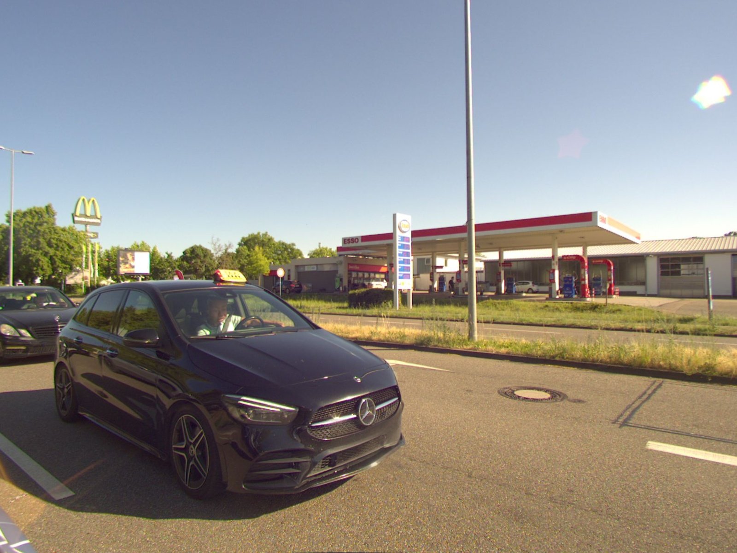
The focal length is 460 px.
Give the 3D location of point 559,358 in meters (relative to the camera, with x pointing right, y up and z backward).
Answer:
(3.35, -1.41, -8.25)

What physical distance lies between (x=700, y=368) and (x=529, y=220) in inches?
1118

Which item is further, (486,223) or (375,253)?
(375,253)

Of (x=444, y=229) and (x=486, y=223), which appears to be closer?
(x=486, y=223)

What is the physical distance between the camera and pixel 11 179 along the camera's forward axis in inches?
1144

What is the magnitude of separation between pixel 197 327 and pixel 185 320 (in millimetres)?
264

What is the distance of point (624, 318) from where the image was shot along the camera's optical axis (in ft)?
74.8

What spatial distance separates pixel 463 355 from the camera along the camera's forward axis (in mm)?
9265

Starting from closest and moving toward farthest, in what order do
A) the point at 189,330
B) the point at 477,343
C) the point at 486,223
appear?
the point at 189,330 < the point at 477,343 < the point at 486,223

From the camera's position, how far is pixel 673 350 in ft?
25.5

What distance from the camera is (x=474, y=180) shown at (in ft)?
33.0

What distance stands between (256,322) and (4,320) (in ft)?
21.1

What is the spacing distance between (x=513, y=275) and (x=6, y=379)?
45298 millimetres

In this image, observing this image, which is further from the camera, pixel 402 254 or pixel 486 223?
pixel 486 223

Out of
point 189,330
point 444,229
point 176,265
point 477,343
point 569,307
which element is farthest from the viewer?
point 176,265

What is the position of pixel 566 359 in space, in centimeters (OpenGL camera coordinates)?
(345, -141, -822)

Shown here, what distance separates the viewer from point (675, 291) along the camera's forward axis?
4876cm

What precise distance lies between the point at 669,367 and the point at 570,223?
27267 mm

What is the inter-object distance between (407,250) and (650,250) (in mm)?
34086

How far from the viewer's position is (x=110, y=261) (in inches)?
2943

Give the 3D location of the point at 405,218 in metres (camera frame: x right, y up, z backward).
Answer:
(2.51, 3.94, -32.10)

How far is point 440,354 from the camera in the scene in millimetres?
9480

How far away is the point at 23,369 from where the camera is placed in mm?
7983
